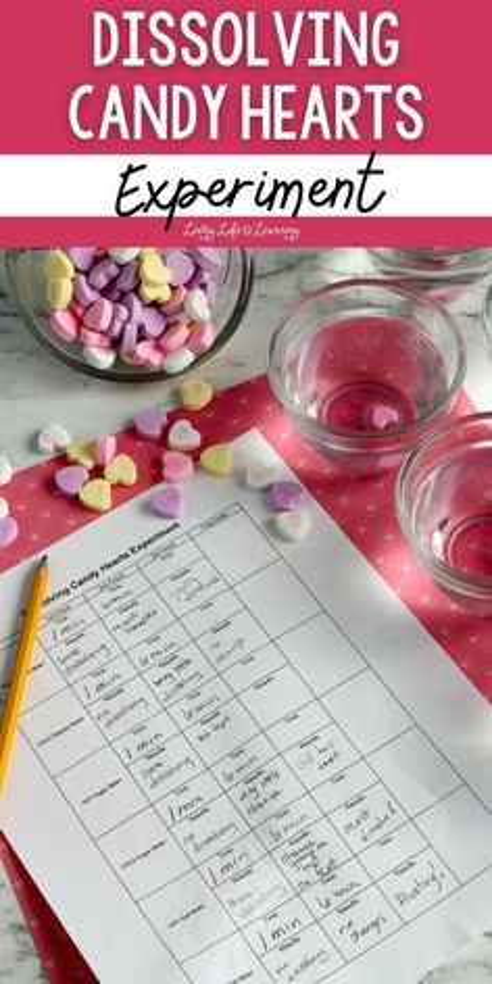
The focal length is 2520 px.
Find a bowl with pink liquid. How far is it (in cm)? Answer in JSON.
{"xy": [365, 372], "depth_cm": 140.2}
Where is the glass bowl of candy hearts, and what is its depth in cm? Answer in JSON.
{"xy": [132, 305], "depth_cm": 137.3}
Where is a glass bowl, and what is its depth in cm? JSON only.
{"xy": [121, 372], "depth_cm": 139.6}
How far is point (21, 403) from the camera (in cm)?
140.2
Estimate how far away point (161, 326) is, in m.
1.382
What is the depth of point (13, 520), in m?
1.356
